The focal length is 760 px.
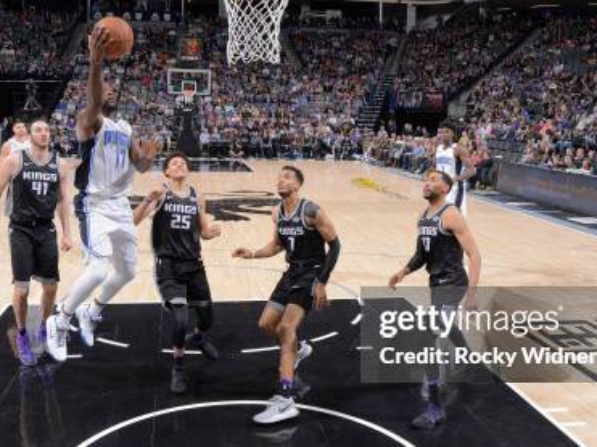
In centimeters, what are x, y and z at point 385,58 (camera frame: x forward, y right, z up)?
(3983, 454, 864)

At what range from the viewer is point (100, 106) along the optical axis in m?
5.16

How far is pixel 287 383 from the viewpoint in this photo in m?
5.03

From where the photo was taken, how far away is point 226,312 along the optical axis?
7.84 meters

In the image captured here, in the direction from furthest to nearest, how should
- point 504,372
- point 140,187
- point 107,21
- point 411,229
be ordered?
point 140,187
point 411,229
point 504,372
point 107,21

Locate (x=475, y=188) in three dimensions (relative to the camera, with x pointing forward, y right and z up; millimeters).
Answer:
(20148, 4663, 912)

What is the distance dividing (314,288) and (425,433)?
1174 mm

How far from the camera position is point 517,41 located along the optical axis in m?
38.3

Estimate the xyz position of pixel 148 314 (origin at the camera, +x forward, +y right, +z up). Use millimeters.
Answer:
(7718, -1538, -934)

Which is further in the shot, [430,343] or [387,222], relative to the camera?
[387,222]

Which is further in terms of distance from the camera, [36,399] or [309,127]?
[309,127]

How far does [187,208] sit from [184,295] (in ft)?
2.19

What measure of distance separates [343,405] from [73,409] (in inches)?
74.2

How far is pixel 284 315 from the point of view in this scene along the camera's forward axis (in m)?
5.10

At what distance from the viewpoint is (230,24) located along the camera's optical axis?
13.2 m

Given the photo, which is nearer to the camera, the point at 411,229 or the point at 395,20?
the point at 411,229

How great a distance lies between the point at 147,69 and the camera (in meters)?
34.8

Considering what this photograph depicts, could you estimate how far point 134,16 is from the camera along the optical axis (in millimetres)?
39089

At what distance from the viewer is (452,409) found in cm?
537

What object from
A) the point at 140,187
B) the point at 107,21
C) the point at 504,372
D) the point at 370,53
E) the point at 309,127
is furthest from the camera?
the point at 370,53

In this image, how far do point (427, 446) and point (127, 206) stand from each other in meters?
2.92

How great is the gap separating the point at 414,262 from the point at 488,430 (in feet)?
4.03

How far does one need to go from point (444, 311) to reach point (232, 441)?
1.65m
